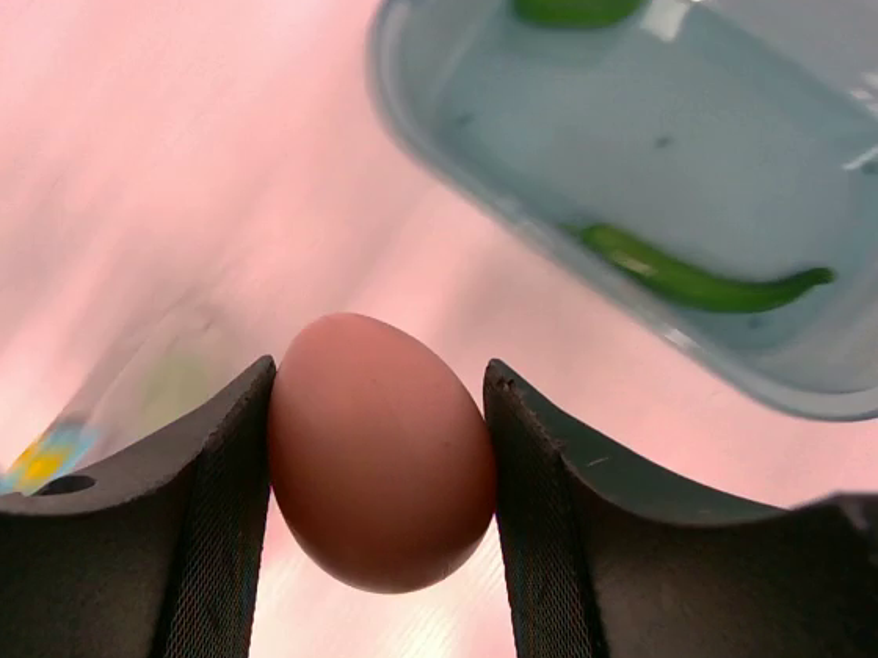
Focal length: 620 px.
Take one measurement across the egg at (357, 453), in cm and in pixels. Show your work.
True size ≈ 4.3 cm
Edge pixels: (270, 453), (493, 453)
Size in the image = 493 - 270 = 223 px
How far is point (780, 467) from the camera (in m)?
0.389
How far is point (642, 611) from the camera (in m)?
0.058
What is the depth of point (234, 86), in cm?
44.1
